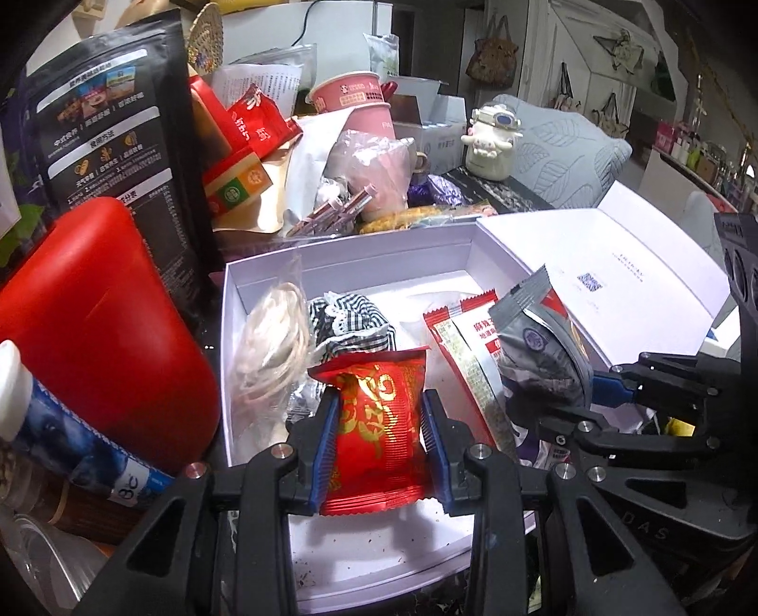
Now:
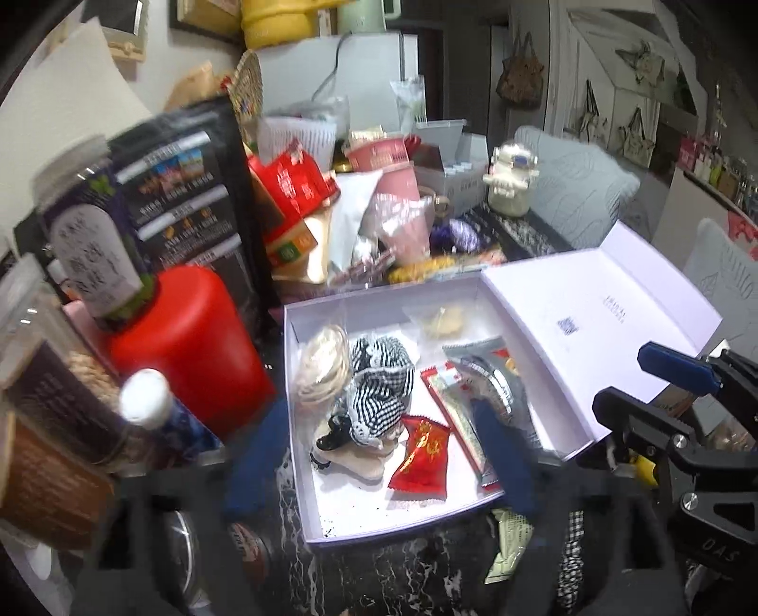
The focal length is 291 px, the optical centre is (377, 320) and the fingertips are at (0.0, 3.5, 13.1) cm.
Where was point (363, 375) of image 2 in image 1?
[325, 347]
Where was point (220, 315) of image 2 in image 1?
[122, 261]
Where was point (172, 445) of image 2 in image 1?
[47, 467]
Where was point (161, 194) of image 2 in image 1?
[80, 120]
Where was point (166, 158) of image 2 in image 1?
[93, 77]
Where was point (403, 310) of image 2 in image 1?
[380, 267]
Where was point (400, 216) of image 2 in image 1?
[377, 146]
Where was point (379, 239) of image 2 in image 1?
[349, 183]
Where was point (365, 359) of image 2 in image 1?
[324, 325]
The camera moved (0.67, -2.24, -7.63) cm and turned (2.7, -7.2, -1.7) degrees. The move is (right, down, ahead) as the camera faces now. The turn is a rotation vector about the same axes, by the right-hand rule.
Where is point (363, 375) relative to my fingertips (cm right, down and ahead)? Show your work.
Match in image 1: (325, 347)
Lens distortion: small
With the camera's turn undone = (325, 347) rotated by (-2.7, 7.2, 1.7) degrees = (361, 359)
Disparity in y = 359 - 375 = -16 px
Pixels from centre = 359 - 320 = 39 px
Depth = (focal length × move down - pixels from centre × move ahead) / disparity = (291 × (-2.24) - 39 × (-7.63)) / (-16) = (-651.84 - (-297.57)) / (-16) = -354.27 / (-16) = 22.1 cm
Right of the camera = (x - centre x) × depth / focal length = (363 - 377) × 22.1 / 291 = -1.1 cm
Down from the camera = (y - centre y) × depth / focal length = (375 - 320) × 22.1 / 291 = 4.2 cm
Offset = (right, down, depth) - fingertips = (-1.1, 4.2, 22.1) - (0.0, 3.5, 13.1) = (-1.1, 0.7, 9.0) cm
Is that point where the fingertips would close? no
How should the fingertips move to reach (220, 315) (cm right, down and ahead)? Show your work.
Match in image 1: (122, 261)
Lens distortion: too large to triangulate
Depth by eye ≈ 16.8 cm
Right of the camera ≈ -10.1 cm
Down from the camera ≈ -0.3 cm
Offset = (right, down, depth) - fingertips = (-10.1, -0.3, 16.8) - (0.0, 3.5, 13.1) = (-10.1, -3.8, 3.7) cm
Is that point where the fingertips would close? no
